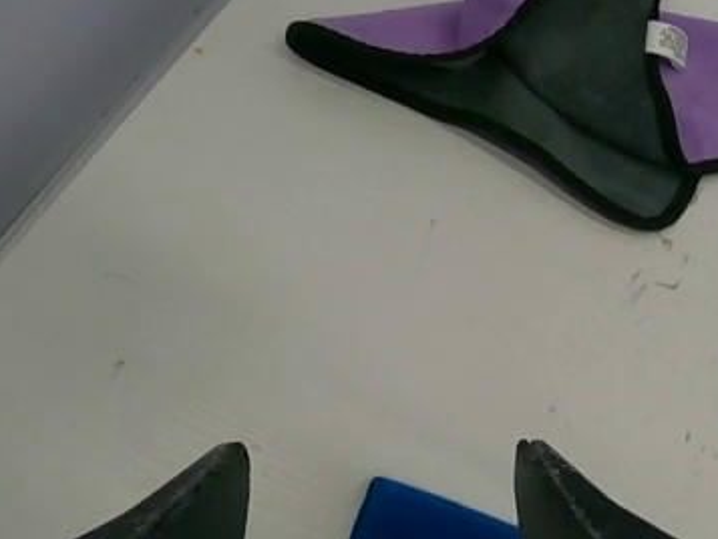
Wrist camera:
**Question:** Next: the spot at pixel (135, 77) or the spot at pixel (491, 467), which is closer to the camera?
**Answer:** the spot at pixel (491, 467)

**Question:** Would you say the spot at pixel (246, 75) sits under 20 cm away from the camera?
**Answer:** no

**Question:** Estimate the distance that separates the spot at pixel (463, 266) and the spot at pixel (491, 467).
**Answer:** roughly 11.3 cm

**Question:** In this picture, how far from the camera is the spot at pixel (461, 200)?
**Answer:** roughly 45.6 cm

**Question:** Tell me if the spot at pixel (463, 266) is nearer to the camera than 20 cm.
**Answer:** no

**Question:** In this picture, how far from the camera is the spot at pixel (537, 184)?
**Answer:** roughly 46.7 cm

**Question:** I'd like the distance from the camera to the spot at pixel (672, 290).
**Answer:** roughly 44.5 cm

